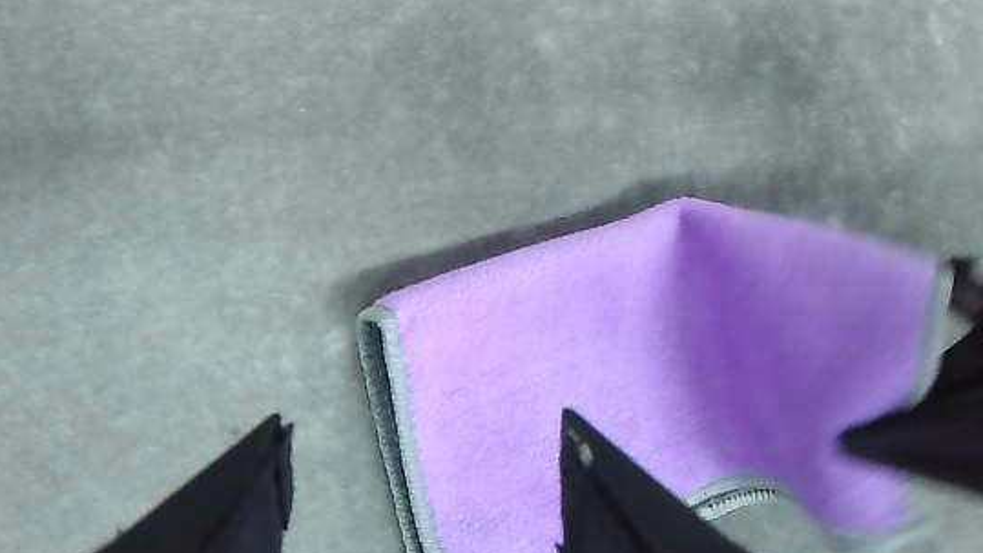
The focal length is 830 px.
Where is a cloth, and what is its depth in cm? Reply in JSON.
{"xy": [721, 338], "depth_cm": 31.7}
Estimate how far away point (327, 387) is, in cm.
27.7
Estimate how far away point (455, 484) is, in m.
0.272
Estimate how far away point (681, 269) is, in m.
0.323
